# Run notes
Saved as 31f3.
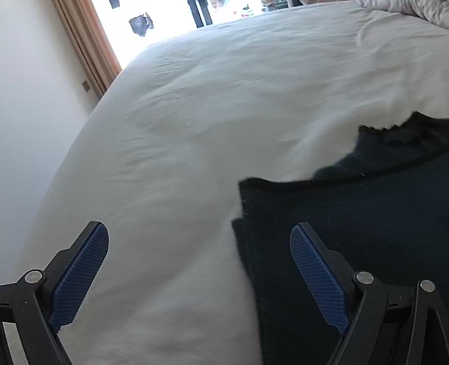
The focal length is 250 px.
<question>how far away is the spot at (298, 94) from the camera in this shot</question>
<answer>0.412m</answer>
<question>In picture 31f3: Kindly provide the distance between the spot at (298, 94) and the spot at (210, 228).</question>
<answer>0.299m</answer>
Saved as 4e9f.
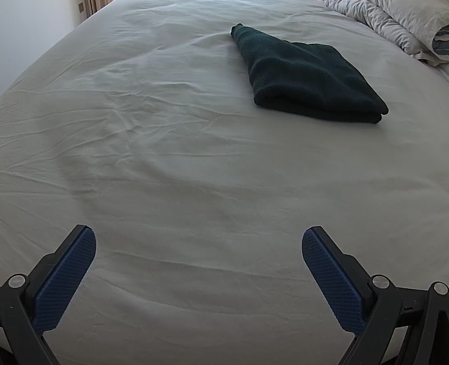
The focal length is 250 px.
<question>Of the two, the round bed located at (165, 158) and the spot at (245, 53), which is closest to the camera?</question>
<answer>The round bed located at (165, 158)</answer>
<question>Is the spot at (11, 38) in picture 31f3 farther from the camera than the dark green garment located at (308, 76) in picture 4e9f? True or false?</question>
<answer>True</answer>
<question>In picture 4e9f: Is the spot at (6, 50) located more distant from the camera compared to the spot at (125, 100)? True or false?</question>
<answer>True</answer>
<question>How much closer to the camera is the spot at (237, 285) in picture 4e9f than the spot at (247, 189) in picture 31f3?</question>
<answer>0.070m</answer>
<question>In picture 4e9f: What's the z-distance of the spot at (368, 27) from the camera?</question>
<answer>1.015m</answer>
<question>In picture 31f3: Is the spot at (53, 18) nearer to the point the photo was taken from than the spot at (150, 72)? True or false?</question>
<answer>False</answer>
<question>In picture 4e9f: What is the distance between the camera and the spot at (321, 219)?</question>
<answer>0.235m</answer>
